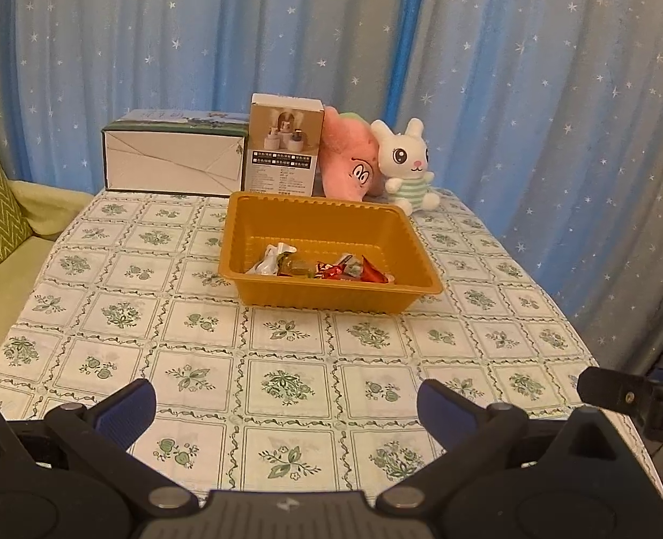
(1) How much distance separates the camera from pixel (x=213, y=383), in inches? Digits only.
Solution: 15.0
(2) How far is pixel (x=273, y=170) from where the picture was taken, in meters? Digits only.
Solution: 0.740
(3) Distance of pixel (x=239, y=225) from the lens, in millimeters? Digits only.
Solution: 557
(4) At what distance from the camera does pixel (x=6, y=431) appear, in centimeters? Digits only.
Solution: 6.1
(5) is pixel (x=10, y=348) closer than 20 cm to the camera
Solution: No.
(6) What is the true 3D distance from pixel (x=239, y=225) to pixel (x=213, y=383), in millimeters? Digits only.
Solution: 251
